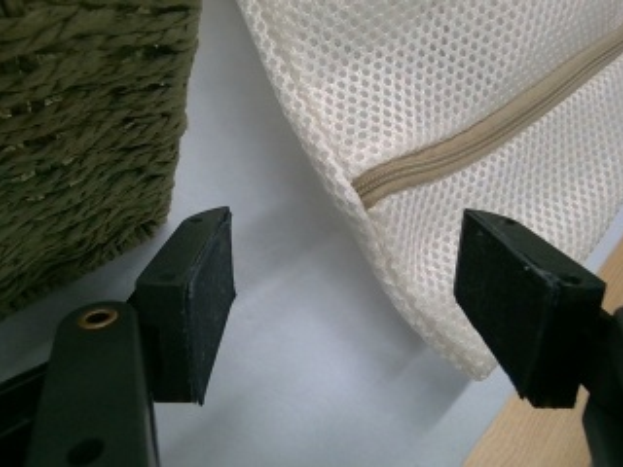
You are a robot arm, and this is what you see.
### Checking: how far is the spot at pixel (133, 323) from my camera right now? Answer in millimeters.
68 mm

### closer to camera: the spot at pixel (6, 135) or the spot at pixel (324, 218)?
the spot at pixel (6, 135)

### Please estimate how far the spot at pixel (324, 218) lies from the spot at pixel (133, 323). Answer in millimeters.
120 mm

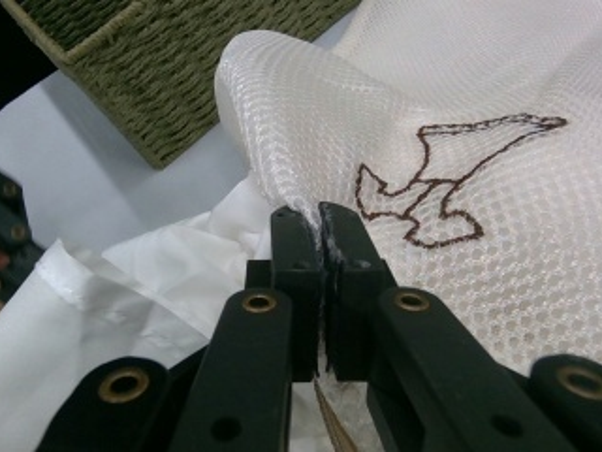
### Checking: how far is the spot at pixel (128, 206) from my camera right now? Answer in millimeters.
341 mm

### closer to camera: the spot at pixel (181, 371) or the spot at pixel (155, 98)?
the spot at pixel (181, 371)

### Please estimate how far the spot at pixel (294, 204) lies from the spot at pixel (128, 206). Answer in millimeters.
267 mm

